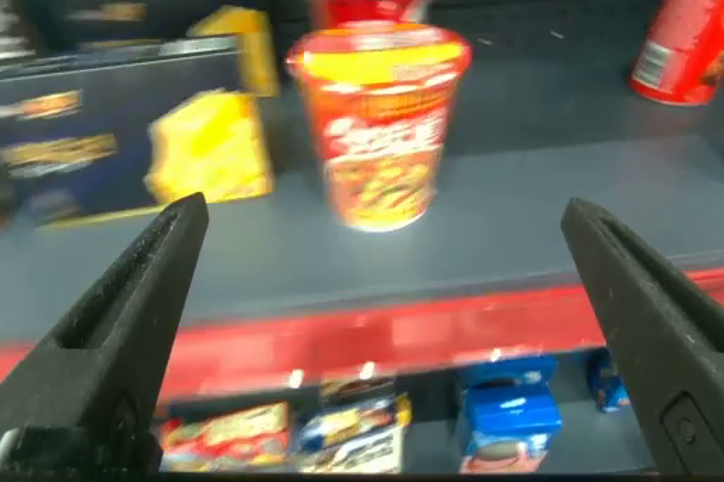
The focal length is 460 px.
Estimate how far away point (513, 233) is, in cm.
29.8
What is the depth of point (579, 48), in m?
0.489
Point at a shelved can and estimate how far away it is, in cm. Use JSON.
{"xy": [710, 9], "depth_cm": 34.3}
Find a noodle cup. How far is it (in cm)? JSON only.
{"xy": [378, 74], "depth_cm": 22.9}
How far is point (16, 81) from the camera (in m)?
0.252
